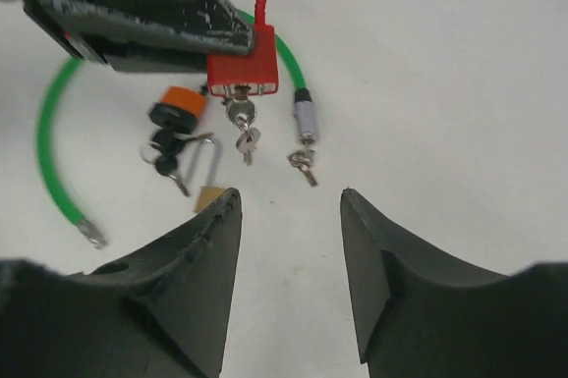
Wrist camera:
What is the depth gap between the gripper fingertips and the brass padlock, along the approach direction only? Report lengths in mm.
113

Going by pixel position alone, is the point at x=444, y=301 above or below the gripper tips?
below

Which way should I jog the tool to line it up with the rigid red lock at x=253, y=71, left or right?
left

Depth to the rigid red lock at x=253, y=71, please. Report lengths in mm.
178

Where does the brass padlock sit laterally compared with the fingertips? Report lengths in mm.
77 left

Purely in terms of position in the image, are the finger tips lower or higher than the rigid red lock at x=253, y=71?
lower

